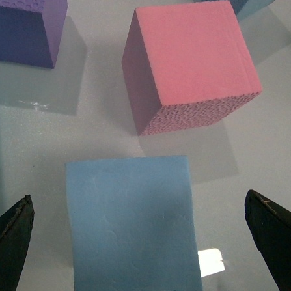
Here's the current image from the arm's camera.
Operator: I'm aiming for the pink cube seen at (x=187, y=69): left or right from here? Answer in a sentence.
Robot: Compared with the jaws, the pink cube seen at (x=187, y=69) is off to the right.
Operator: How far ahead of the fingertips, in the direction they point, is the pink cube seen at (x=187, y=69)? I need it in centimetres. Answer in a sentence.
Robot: Moving straight along its axis, the tool tip reaches the level of the pink cube seen at (x=187, y=69) after 6.2 cm.
